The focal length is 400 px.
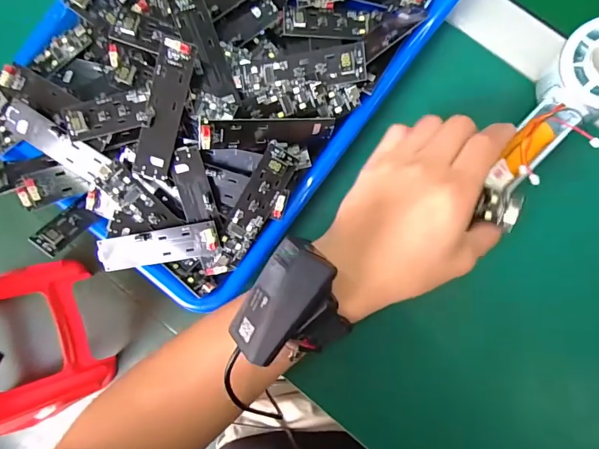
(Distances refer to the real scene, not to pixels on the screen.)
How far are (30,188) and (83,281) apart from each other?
2.919ft

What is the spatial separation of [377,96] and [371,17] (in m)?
0.070

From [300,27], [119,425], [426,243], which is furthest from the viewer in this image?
[300,27]

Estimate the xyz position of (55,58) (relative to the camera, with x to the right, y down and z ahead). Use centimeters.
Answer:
(-17.9, -12.3, 30.3)

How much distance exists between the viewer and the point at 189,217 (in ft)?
0.938

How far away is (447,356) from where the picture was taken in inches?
12.87

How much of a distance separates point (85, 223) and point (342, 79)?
210 millimetres

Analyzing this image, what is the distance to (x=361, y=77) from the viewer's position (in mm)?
259

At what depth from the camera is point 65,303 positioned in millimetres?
989

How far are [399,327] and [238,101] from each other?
21.7 cm

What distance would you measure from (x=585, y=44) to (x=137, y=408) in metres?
0.372

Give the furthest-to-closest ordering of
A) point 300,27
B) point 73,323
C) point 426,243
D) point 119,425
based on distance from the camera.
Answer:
point 73,323
point 300,27
point 119,425
point 426,243

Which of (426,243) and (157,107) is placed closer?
(426,243)

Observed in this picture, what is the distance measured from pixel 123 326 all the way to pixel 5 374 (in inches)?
12.43

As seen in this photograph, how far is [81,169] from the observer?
289 millimetres

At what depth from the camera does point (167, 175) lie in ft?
0.913

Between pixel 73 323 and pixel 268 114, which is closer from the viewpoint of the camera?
pixel 268 114

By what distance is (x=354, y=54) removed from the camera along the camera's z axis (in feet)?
0.838

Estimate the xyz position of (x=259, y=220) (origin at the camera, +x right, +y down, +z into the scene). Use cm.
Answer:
(-2.8, -0.2, 28.2)

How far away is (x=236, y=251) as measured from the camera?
28.7cm

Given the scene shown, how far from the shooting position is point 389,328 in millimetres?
328

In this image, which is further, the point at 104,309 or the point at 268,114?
the point at 104,309

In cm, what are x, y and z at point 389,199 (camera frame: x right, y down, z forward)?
(5.7, -1.6, 24.8)
